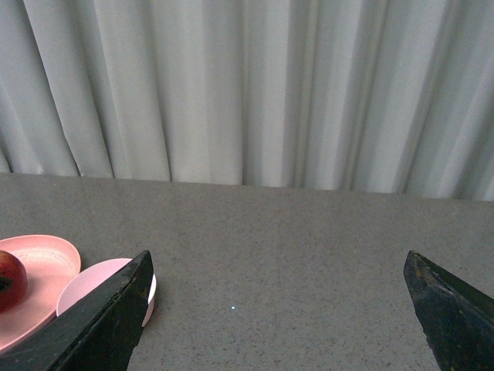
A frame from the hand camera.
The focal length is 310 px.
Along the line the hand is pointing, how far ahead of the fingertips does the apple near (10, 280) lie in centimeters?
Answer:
20.8
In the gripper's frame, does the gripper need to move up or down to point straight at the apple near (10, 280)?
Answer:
down
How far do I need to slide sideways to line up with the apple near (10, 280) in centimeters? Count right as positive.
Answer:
-31.9
